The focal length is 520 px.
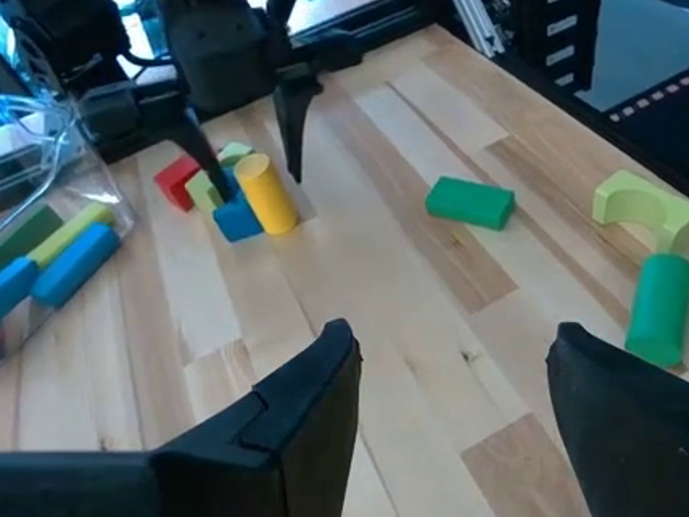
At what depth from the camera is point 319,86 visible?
0.36 meters

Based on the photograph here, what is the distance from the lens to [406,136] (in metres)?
0.47

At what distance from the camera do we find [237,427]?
65mm

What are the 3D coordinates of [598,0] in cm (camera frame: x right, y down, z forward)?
(32.4, -33.1, 63.1)

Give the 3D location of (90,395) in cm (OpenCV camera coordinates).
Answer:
(-17.0, 9.2, 37.1)

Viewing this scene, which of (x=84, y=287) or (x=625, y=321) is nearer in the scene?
(x=625, y=321)

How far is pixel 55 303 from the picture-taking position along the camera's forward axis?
432 mm

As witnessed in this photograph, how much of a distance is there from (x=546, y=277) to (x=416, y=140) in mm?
187

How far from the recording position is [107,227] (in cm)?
46.2

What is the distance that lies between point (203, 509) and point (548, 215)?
362 mm

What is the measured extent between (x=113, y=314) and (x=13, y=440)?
10.1 cm

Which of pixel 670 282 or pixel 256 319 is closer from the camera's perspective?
pixel 670 282

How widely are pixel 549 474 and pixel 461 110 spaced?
1.076 feet

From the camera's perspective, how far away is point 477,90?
484mm

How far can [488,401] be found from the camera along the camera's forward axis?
0.29 meters

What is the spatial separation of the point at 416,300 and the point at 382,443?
9.9 cm

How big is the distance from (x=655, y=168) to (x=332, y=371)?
1.229ft

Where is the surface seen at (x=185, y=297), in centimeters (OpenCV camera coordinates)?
(-11.8, 2.9, 40.8)

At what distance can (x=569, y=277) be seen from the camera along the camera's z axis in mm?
325

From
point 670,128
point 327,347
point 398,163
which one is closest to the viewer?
point 327,347

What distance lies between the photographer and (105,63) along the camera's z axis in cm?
51.7

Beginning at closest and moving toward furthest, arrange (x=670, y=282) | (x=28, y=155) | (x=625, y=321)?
(x=670, y=282) → (x=625, y=321) → (x=28, y=155)

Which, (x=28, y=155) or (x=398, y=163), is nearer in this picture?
(x=398, y=163)
